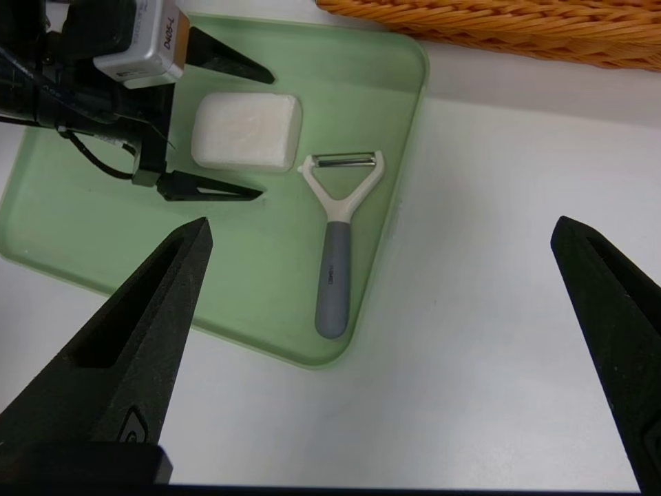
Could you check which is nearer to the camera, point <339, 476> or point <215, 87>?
point <339, 476>
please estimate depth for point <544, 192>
31 cm
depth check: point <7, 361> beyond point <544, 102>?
yes
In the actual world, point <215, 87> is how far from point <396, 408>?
31 cm
